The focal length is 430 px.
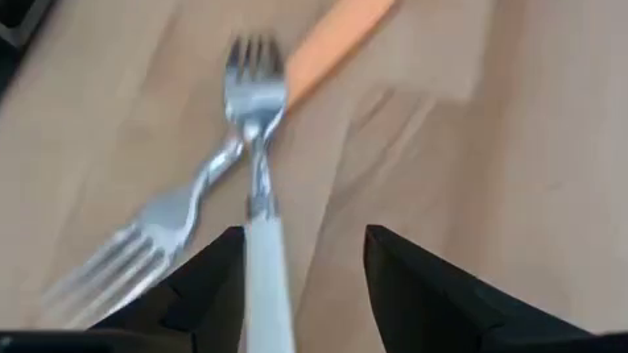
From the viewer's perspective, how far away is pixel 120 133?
16.7 cm

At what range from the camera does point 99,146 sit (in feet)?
0.540

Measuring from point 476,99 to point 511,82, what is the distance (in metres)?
0.017

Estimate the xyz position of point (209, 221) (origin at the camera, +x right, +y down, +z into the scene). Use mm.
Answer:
(-40, 17, 160)

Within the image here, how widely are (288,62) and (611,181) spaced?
0.435 ft

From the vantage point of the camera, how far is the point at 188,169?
165 millimetres

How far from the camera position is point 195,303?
0.065 m

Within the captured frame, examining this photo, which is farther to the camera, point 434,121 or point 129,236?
point 434,121

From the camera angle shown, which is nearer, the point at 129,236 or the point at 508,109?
the point at 129,236

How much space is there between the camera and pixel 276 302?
0.144 m

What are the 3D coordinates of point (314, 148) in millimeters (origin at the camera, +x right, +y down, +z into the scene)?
(0, -11, 171)

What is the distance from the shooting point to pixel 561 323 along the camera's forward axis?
0.067 metres

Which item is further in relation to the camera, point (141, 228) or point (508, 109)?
point (508, 109)

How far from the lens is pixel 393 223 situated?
0.165m

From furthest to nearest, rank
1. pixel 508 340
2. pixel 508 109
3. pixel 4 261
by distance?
pixel 508 109, pixel 4 261, pixel 508 340

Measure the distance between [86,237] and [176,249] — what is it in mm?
36

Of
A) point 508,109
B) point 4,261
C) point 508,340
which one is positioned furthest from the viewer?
point 508,109

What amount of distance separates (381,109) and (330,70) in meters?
0.026

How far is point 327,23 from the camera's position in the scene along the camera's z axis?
179 mm

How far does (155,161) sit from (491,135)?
13.4 centimetres

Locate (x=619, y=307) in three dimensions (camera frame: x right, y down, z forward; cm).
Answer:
(10.6, 4.6, 16.2)

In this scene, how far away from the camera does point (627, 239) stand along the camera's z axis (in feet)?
0.556
